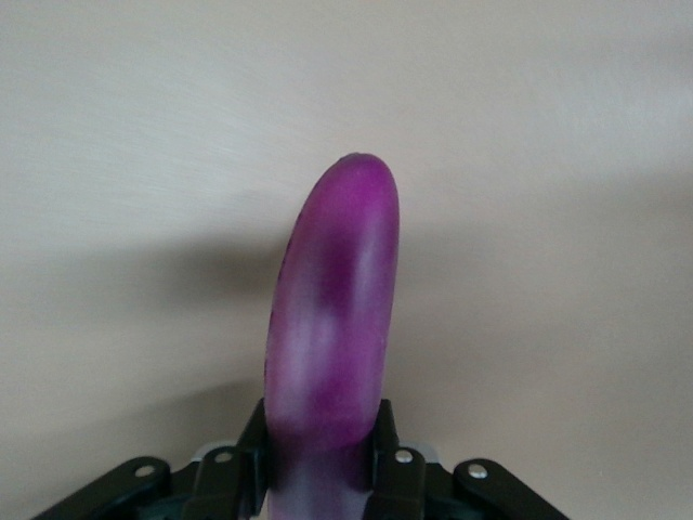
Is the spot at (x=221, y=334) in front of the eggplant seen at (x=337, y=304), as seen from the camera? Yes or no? No
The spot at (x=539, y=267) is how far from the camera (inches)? 9
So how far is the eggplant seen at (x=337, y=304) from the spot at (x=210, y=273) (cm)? 9
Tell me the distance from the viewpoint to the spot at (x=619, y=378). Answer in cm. 24
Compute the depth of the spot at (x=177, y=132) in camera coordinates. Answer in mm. 167
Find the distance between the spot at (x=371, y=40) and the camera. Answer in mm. 183
